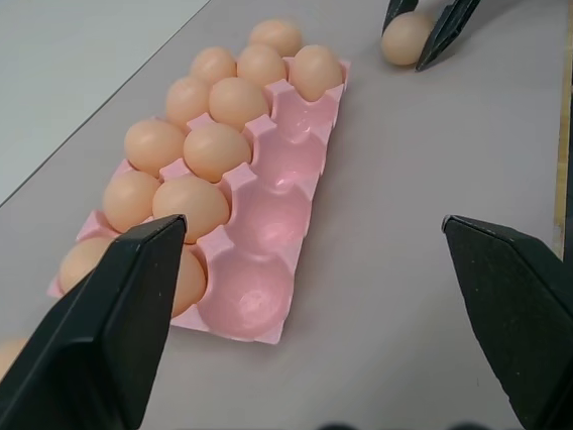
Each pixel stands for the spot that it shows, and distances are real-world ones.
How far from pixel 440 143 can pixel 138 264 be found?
24.4cm

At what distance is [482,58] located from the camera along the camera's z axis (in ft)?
1.038

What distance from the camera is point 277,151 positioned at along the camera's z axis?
0.852ft

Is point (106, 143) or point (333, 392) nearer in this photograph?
point (333, 392)

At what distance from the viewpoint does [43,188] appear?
0.308 m

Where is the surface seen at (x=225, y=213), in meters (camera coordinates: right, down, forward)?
(-0.035, -0.001, 0.227)

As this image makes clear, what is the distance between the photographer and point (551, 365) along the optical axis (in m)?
0.065

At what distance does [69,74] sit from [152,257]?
41.4cm

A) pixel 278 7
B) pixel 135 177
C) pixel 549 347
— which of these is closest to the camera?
pixel 549 347

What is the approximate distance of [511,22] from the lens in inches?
13.30

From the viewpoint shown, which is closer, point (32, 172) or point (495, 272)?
point (495, 272)

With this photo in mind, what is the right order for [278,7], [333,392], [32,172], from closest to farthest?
1. [333,392]
2. [32,172]
3. [278,7]

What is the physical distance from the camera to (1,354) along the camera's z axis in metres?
0.190

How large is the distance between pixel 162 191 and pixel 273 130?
0.081 metres

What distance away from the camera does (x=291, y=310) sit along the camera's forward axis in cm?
21.7

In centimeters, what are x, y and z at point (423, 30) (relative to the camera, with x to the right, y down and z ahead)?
(10.6, -14.3, 30.6)

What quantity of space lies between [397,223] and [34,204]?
0.875ft

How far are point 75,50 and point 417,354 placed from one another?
46.0 centimetres

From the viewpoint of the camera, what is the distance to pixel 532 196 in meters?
0.234

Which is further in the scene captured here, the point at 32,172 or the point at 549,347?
the point at 32,172

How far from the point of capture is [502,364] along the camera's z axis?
0.260 ft

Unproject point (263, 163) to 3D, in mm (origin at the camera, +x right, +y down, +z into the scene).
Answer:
(-15, -34, 256)

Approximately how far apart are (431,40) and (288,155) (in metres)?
0.152
